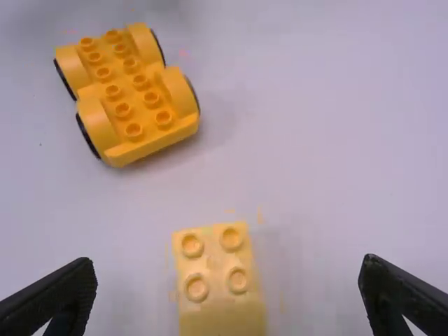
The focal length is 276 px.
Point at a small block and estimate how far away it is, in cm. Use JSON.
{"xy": [218, 316], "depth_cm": 9.6}
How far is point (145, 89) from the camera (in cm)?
15.0
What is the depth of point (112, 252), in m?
0.13
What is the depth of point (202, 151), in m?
0.16
